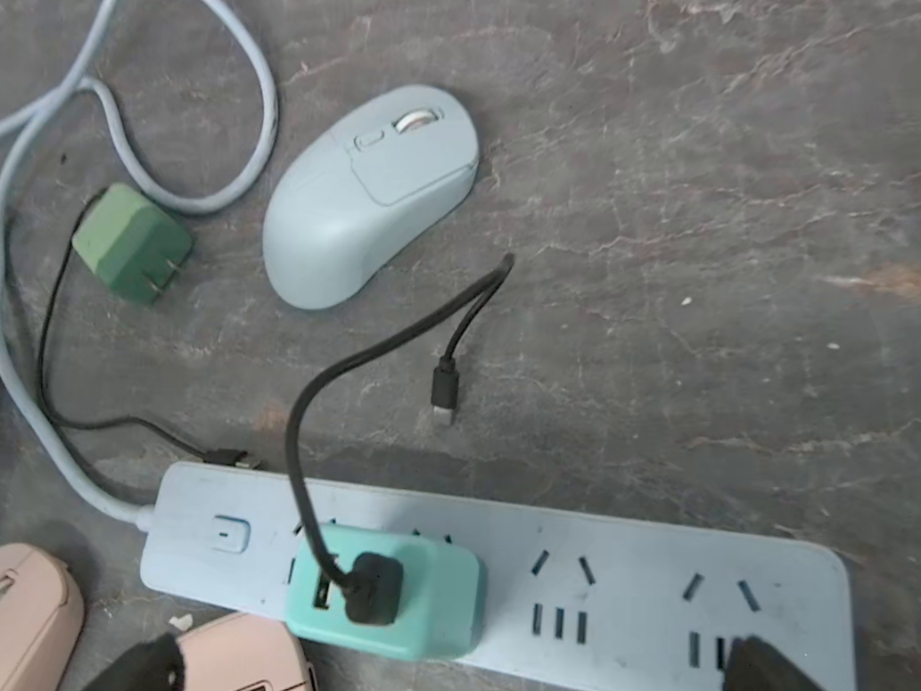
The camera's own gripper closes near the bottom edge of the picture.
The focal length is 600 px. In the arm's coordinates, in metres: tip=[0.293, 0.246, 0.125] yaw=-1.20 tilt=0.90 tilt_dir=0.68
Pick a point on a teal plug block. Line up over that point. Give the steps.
Teal plug block: at (436, 631)
Where the gripper would land: (563, 635)
Gap right in the picture ≈ -0.022 m
Gap up in the picture ≈ 0.002 m
Picture right, in the arm's axes = (cos(yaw), sin(yaw)) = (cos(-1.20), sin(-1.20)) = (0.362, -0.932)
Picture up, in the arm's axes = (-sin(yaw), cos(yaw)) = (0.932, 0.362)
Move = gap right × picture right + gap up × picture up = -0.022 × (0.362, -0.932) + 0.002 × (0.932, 0.362) = (-0.006, 0.021) m
Goal = tip + move = (0.293, 0.246) + (-0.006, 0.021) = (0.287, 0.267) m
Length of the move = √((-0.006)² + 0.021²) = 0.022 m
Lined up before moving (within 0.02 m)? 0.022 ≥ 0.02, so no
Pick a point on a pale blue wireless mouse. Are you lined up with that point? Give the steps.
Pale blue wireless mouse: at (382, 174)
Where the gripper would land: (563, 635)
Gap right in the picture ≈ -0.061 m
Gap up in the picture ≈ 0.153 m
Picture right, in the arm's axes = (cos(yaw), sin(yaw)) = (cos(-1.20), sin(-1.20)) = (0.362, -0.932)
Picture up, in the arm's axes = (-sin(yaw), cos(yaw)) = (0.932, 0.362)
Move = gap right × picture right + gap up × picture up = -0.061 × (0.362, -0.932) + 0.153 × (0.932, 0.362) = (0.121, 0.112) m
Goal = tip + move = (0.293, 0.246) + (0.121, 0.112) = (0.414, 0.358) m
Length of the move = √(0.121² + 0.112²) = 0.165 m
Lined up (within 0.02 m)? 0.165 ≥ 0.02, so no
